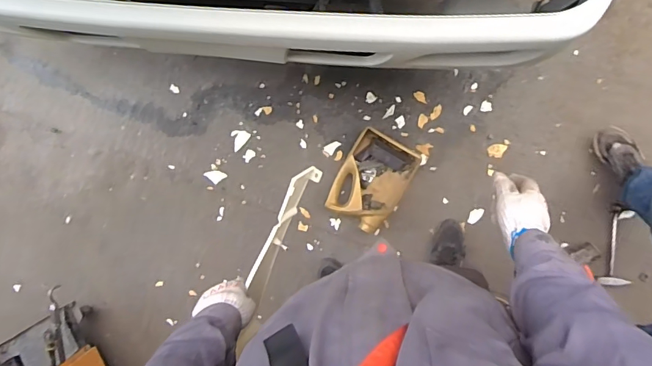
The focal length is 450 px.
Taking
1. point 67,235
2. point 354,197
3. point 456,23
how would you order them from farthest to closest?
point 67,235 → point 354,197 → point 456,23

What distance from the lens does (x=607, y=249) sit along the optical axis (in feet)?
4.38

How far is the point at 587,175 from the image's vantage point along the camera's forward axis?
1.36m

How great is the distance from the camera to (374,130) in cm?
140.0

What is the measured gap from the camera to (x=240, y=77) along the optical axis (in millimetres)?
1511

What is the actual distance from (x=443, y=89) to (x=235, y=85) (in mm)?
691

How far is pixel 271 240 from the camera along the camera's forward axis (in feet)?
2.47

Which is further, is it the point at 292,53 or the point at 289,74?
the point at 289,74

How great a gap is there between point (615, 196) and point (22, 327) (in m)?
1.91

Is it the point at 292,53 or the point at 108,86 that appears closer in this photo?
the point at 292,53

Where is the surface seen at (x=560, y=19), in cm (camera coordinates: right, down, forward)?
(44.6, -31.2, 85.0)

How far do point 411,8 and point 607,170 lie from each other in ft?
2.84

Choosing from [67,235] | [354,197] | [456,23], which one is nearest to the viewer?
[456,23]

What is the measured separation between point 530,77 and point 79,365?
5.428 ft

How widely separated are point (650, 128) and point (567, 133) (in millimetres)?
235

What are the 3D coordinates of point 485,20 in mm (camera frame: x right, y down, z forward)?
(321, -328, 899)

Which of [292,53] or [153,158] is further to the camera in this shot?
[153,158]

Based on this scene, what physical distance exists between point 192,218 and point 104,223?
0.30 metres

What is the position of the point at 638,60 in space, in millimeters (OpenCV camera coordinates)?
(976, -384, 1390)

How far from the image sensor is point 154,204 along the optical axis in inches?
59.58

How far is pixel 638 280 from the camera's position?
1.34m

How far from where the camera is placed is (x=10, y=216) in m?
1.59

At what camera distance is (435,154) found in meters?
1.43
